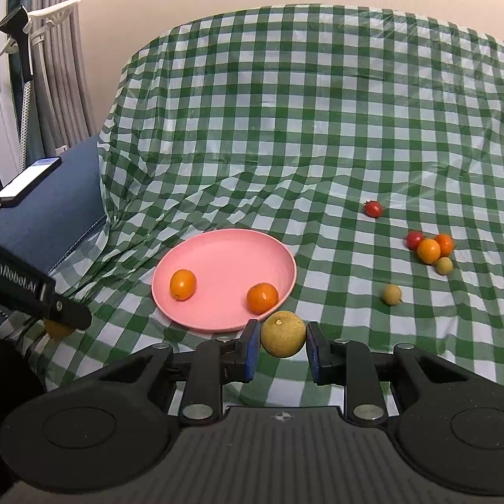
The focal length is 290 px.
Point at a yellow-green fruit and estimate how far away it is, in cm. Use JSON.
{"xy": [283, 331], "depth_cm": 13.2}
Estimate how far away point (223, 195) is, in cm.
58.1
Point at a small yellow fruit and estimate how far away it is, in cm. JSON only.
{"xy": [391, 296], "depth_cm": 35.3}
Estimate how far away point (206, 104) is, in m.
0.608
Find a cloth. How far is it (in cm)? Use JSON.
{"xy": [272, 119], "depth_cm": 61.4}
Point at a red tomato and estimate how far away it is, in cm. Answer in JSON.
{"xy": [374, 209], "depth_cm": 50.8}
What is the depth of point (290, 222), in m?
0.507
